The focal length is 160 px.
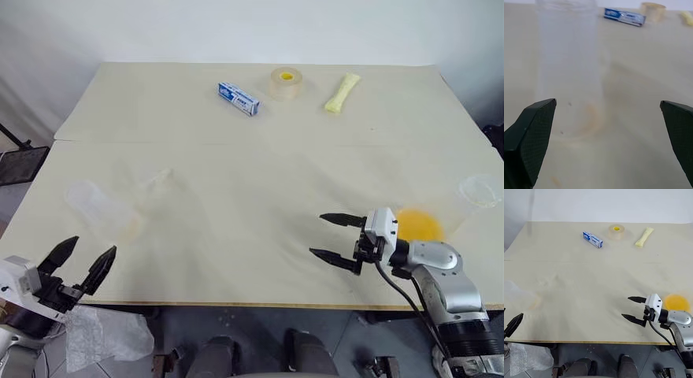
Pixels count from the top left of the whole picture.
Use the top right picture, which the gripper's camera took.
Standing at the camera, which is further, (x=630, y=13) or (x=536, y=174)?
(x=630, y=13)

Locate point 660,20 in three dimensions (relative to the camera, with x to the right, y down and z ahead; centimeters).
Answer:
(21.4, -25.6, 53.9)

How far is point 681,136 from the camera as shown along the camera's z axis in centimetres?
7.8

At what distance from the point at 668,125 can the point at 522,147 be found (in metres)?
0.078

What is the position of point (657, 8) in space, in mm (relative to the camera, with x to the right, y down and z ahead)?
(204, -301, 538)

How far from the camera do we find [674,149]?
0.274ft

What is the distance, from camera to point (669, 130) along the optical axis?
0.091 meters

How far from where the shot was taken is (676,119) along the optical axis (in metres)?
0.084

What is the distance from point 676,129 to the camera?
8.3cm

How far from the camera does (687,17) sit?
1.896 ft

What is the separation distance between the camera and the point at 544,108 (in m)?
0.082

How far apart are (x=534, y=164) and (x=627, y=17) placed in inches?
20.02

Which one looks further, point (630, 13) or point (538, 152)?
point (630, 13)

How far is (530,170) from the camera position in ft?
0.209

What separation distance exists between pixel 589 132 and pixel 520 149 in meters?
0.115
